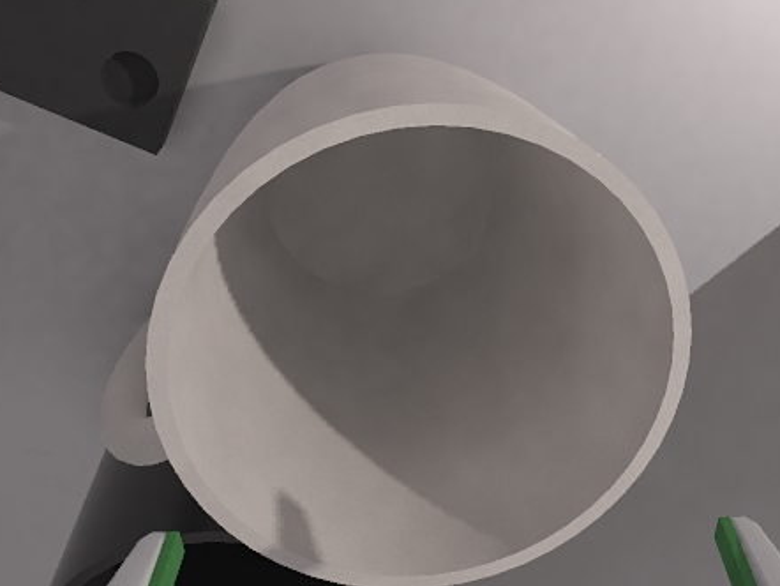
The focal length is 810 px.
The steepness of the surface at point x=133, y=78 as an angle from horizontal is 0°.
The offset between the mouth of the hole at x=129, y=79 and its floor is 0.008 metres.
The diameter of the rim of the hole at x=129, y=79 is 0.015 metres.
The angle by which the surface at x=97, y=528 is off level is 90°.
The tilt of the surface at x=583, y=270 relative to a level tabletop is 88°.
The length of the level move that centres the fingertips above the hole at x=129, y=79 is 0.083 metres.
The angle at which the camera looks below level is 66°.
